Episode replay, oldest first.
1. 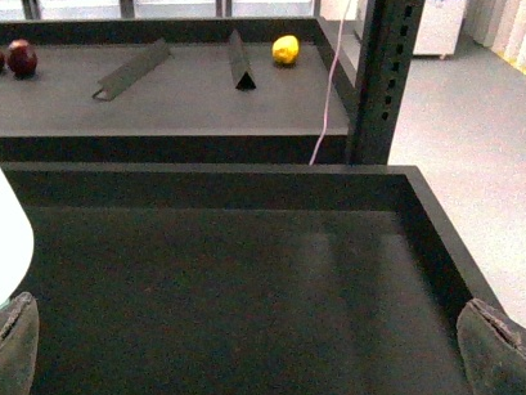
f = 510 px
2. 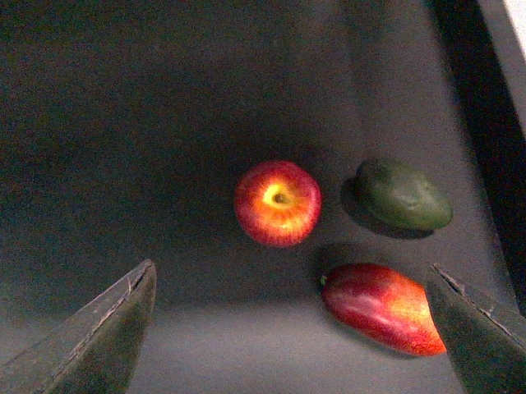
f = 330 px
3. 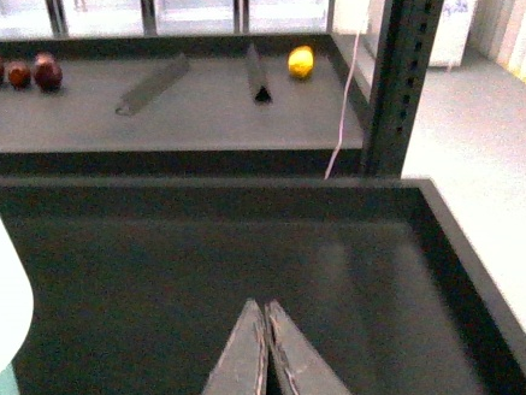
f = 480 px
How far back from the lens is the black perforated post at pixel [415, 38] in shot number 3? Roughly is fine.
0.66 meters.
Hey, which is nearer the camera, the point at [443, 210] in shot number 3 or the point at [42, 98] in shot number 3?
The point at [443, 210] in shot number 3.
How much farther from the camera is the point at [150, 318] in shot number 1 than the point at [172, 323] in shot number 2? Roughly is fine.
0.30 meters.
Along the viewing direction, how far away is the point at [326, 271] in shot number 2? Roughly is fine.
0.32 meters.
